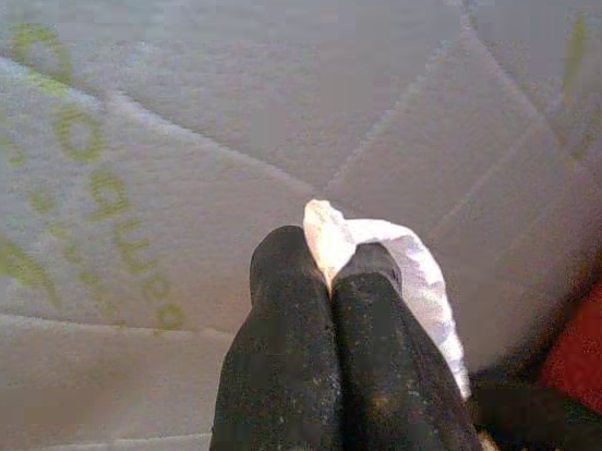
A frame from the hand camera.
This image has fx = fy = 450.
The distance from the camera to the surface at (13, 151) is 14 centimeters.
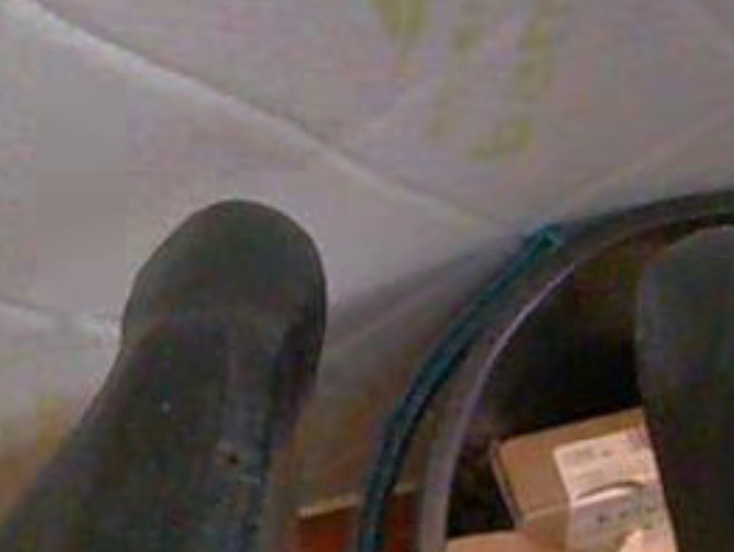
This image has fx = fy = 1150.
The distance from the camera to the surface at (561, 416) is 50 centimeters.
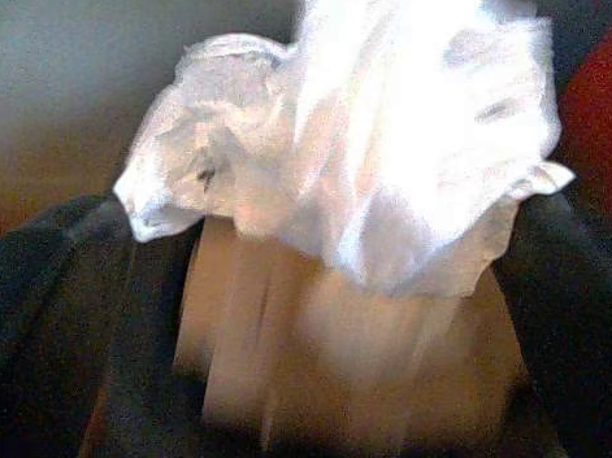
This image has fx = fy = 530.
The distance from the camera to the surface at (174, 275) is 37 centimeters.
